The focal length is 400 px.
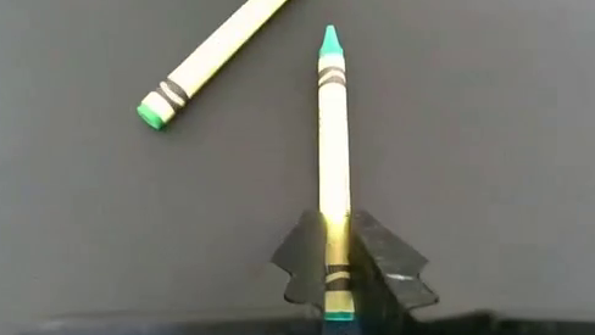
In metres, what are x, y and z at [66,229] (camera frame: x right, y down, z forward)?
(-0.058, 0.016, 0.099)

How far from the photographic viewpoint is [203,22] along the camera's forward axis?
0.402ft

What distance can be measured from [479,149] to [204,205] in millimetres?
77

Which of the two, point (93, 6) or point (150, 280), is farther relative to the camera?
point (93, 6)

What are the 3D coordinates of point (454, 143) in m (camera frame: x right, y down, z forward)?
(0.044, -0.007, 0.112)

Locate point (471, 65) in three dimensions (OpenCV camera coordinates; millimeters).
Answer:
(53, -31, 121)

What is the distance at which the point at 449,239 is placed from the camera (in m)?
0.10

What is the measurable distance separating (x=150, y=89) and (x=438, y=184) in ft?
0.28

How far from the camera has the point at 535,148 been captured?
0.368 feet

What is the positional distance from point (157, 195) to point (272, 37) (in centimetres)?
5.9

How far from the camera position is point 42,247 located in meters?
0.10

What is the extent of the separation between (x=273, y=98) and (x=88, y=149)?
5.2 centimetres

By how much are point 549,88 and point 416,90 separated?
4.2 cm

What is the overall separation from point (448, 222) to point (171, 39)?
0.312 ft

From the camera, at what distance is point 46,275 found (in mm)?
95

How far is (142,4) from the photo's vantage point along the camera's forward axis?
0.12 meters

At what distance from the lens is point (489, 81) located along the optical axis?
119 mm

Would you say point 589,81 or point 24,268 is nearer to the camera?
point 24,268

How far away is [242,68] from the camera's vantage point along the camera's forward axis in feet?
0.39

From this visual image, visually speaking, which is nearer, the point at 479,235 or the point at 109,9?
the point at 479,235

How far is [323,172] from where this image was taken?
0.344ft
